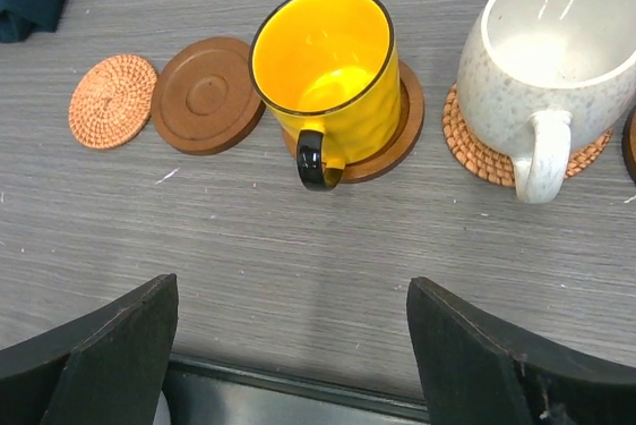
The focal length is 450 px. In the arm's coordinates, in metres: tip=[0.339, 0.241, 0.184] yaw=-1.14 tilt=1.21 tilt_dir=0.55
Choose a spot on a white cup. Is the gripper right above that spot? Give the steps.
White cup: pixel (556, 57)
Where the gripper would land: (367, 332)
Error right in the picture ≈ 0.131 m
Error up in the picture ≈ 0.152 m
Picture right, in the arm's axes = (cos(yaw), sin(yaw)) = (cos(-1.14), sin(-1.14)) = (0.418, -0.909)
Picture up, in the arm's axes = (-sin(yaw), cos(yaw)) = (0.909, 0.418)
Move = error right × picture right + error up × picture up = 0.131 × (0.418, -0.909) + 0.152 × (0.909, 0.418) = (0.193, -0.056) m
New position = tip + move = (0.339, 0.241) + (0.193, -0.056) = (0.532, 0.185) m
Length of the move = √(0.193² + (-0.056)²) = 0.201 m
Lined up (within 0.02 m)? 0.201 ≥ 0.02, so no
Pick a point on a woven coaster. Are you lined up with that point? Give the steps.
Woven coaster: pixel (113, 96)
Where the gripper would land: (367, 332)
Error right in the picture ≈ -0.224 m
Error up in the picture ≈ 0.222 m
Picture right, in the arm's axes = (cos(yaw), sin(yaw)) = (cos(-1.14), sin(-1.14)) = (0.418, -0.909)
Picture up, in the arm's axes = (-sin(yaw), cos(yaw)) = (0.909, 0.418)
Move = error right × picture right + error up × picture up = -0.224 × (0.418, -0.909) + 0.222 × (0.909, 0.418) = (0.108, 0.296) m
New position = tip + move = (0.339, 0.241) + (0.108, 0.296) = (0.447, 0.537) m
Length of the move = √(0.108² + 0.296²) = 0.315 m
Lined up (within 0.02 m)? 0.315 ≥ 0.02, so no
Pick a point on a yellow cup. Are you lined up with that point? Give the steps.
Yellow cup: pixel (324, 60)
Where the gripper would land: (367, 332)
Error right in the picture ≈ -0.014 m
Error up in the picture ≈ 0.190 m
Picture right, in the arm's axes = (cos(yaw), sin(yaw)) = (cos(-1.14), sin(-1.14)) = (0.418, -0.909)
Picture up, in the arm's axes = (-sin(yaw), cos(yaw)) = (0.909, 0.418)
Move = error right × picture right + error up × picture up = -0.014 × (0.418, -0.909) + 0.190 × (0.909, 0.418) = (0.167, 0.092) m
New position = tip + move = (0.339, 0.241) + (0.167, 0.092) = (0.506, 0.333) m
Length of the move = √(0.167² + 0.092²) = 0.191 m
Lined up (within 0.02 m)? 0.191 ≥ 0.02, so no
